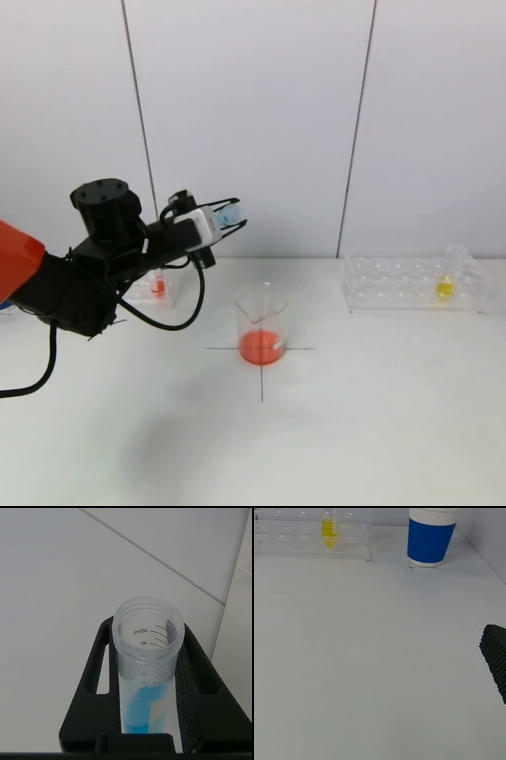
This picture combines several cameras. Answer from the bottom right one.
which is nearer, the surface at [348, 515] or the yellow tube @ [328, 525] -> I'd say the yellow tube @ [328, 525].
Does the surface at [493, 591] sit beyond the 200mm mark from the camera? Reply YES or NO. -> YES
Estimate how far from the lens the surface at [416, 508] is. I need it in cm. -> Close to 47.1cm.
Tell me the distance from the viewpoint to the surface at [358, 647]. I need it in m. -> About 0.340m from the camera.
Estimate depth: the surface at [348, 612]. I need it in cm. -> About 39.3cm from the camera.
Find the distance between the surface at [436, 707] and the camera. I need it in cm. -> Roughly 28.2cm.
